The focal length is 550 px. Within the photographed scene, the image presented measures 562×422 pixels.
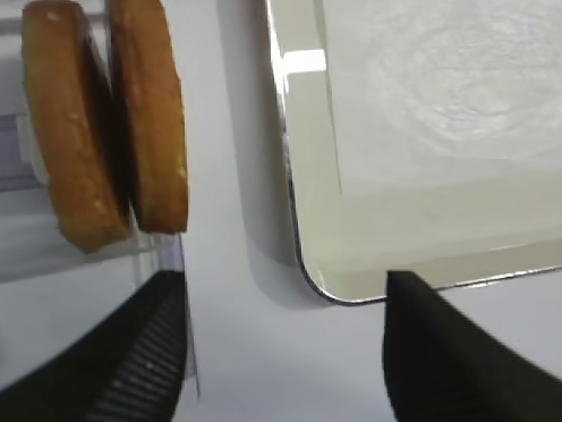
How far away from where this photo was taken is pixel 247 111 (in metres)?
0.284

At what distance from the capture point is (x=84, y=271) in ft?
0.903

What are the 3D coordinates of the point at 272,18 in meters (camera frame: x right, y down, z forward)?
(-0.004, -0.095, 0.270)

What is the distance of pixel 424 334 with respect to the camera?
9.4 centimetres

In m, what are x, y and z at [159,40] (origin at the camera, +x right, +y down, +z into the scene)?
(-0.039, -0.054, 0.175)

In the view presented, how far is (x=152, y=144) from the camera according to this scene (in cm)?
17.8

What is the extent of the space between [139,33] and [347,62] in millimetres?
143

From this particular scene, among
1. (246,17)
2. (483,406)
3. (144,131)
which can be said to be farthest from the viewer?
(246,17)

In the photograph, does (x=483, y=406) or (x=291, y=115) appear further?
(x=291, y=115)

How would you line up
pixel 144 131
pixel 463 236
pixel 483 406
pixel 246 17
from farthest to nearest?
pixel 463 236 > pixel 246 17 > pixel 144 131 > pixel 483 406

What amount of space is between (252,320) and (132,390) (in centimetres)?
21.1

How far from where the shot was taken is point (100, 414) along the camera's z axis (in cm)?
7.0

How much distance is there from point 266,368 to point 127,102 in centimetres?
17.5

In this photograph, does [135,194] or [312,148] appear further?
[312,148]

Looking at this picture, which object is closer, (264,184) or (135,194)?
(135,194)

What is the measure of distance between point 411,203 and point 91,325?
0.582ft

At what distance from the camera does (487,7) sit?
0.304 m

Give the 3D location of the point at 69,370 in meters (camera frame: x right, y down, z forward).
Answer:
(-0.029, 0.022, 0.079)

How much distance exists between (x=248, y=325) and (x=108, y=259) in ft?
0.259

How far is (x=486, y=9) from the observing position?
30.4 centimetres

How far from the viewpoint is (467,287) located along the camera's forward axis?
31.6cm

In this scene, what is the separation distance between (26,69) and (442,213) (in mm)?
221

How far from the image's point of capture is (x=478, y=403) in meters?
0.072
